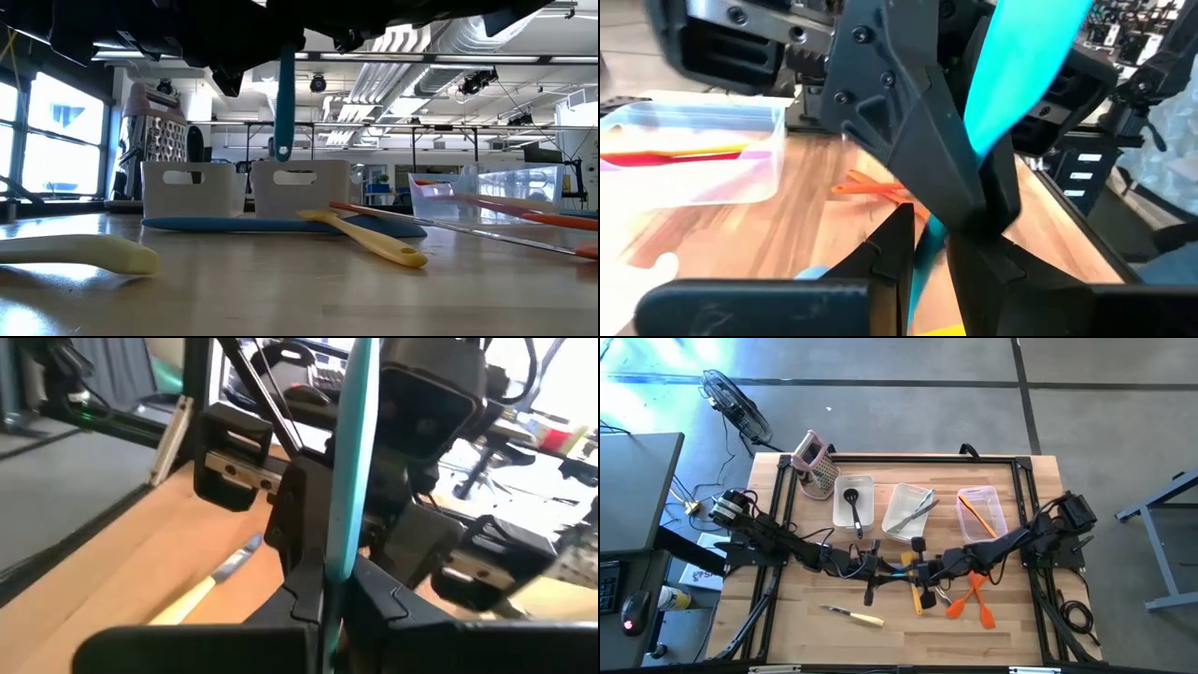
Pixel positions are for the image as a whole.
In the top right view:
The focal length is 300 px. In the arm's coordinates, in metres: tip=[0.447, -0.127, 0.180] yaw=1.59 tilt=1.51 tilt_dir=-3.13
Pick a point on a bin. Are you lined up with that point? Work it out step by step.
Bin: at (694, 153)
Going straight down, the gripper lands at: (929, 223)
Gap right in the picture ~ -0.257 m
Gap up in the picture ~ 0.254 m
Picture right, in the arm's axes = (cos(yaw), sin(yaw)) = (cos(1.59), sin(1.59)) = (-0.019, 1.000)
Picture up, in the arm's axes = (-sin(yaw), cos(yaw)) = (-1.000, -0.019)
Move = gap right * picture right + gap up * picture up = -0.257 * (-0.019, 1.000) + 0.254 * (-1.000, -0.019) = (-0.249, -0.262) m
Target = tip + move = (0.447, -0.127) + (-0.249, -0.262) = (0.198, -0.389) m
Distance to move = sqrt((-0.249)**2 + (-0.262)**2) = 0.361 m
Lined up (within 0.02 m)? 0.361 >= 0.02, so no
